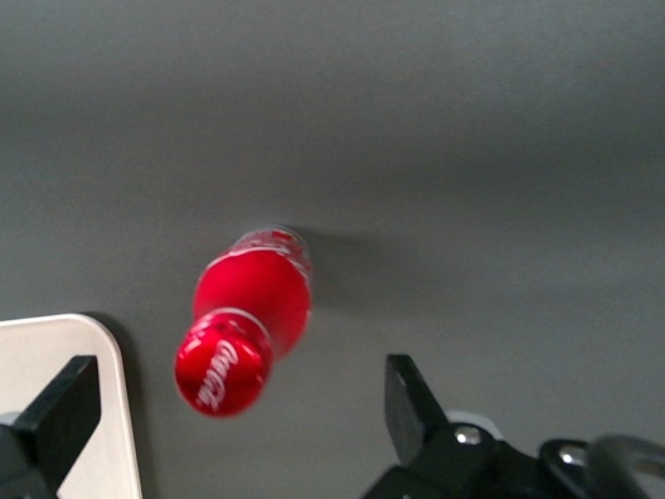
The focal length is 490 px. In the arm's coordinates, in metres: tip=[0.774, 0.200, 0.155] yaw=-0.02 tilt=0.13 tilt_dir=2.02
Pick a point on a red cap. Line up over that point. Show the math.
Red cap: pixel (224, 361)
Going straight down, the gripper lands at: (237, 364)
Error right in the image ≈ 0.000 m
Error up in the image ≈ 0.009 m
Image right, in the arm's axes = (cos(yaw), sin(yaw)) = (cos(-0.02), sin(-0.02)) = (1.000, -0.020)
Image up, in the arm's axes = (-sin(yaw), cos(yaw)) = (0.020, 1.000)
Move = error right × image right + error up × image up = 0.000 × (1.000, -0.020) + 0.009 × (0.020, 1.000) = (0.000, 0.009) m
Goal = tip + move = (0.774, 0.200) + (0.000, 0.009) = (0.774, 0.209) m
Distance to move = √(0.000² + 0.009²) = 0.009 m
Already lined up (within 0.02 m)? 0.009 < 0.02, so yes
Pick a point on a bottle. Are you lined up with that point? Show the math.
Bottle: pixel (252, 294)
Going straight down, the gripper lands at: (237, 364)
Error right in the image ≈ 0.005 m
Error up in the image ≈ 0.020 m
Image right, in the arm's axes = (cos(yaw), sin(yaw)) = (cos(-0.02), sin(-0.02)) = (1.000, -0.020)
Image up, in the arm's axes = (-sin(yaw), cos(yaw)) = (0.020, 1.000)
Move = error right × image right + error up × image up = 0.005 × (1.000, -0.020) + 0.020 × (0.020, 1.000) = (0.005, 0.020) m
Goal = tip + move = (0.774, 0.200) + (0.005, 0.020) = (0.779, 0.220) m
Distance to move = √(0.005² + 0.020²) = 0.021 m
Lined up (within 0.02 m)? 0.021 ≥ 0.02, so no
